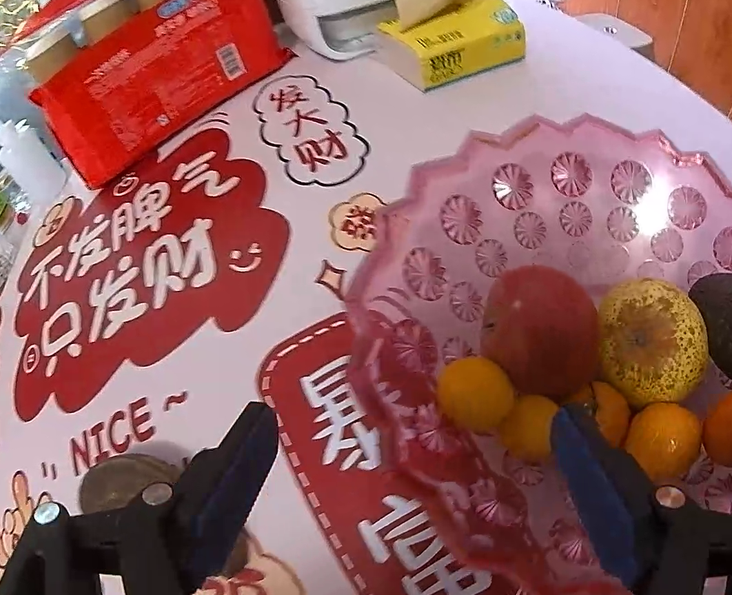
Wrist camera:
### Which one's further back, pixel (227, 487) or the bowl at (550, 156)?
The bowl at (550, 156).

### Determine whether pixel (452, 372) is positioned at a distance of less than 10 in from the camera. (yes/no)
Yes.

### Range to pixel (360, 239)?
12.0 in.

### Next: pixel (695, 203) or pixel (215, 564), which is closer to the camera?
Pixel (215, 564).

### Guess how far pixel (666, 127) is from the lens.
12.3 in.

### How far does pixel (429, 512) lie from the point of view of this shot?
5.7 in.

